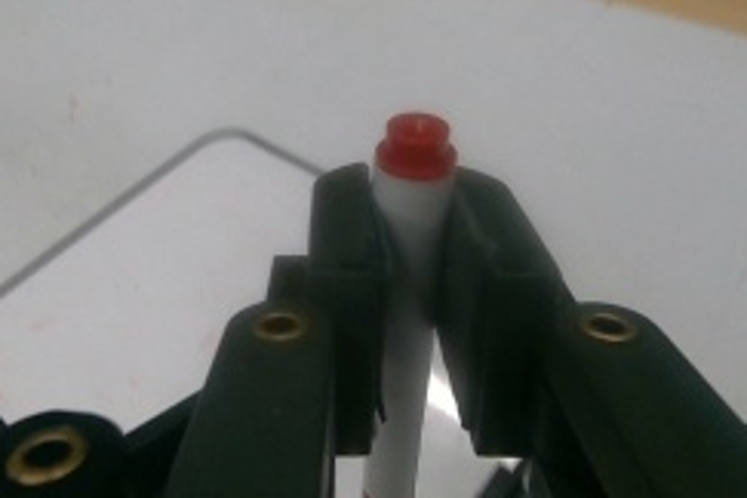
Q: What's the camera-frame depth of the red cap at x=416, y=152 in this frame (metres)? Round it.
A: About 0.09 metres.
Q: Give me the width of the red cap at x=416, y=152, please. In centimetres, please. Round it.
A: About 1 centimetre.
